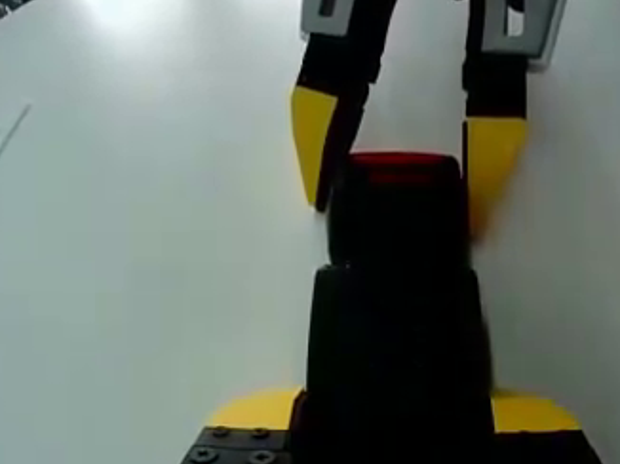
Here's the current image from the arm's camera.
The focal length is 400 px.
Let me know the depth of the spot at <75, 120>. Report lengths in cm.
25.4 cm
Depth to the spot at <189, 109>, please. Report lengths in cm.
23.0 cm
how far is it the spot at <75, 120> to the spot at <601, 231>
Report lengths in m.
0.333 m
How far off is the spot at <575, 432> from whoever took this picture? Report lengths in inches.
2.7 in
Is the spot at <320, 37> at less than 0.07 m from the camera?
Nope
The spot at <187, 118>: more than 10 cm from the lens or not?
Yep
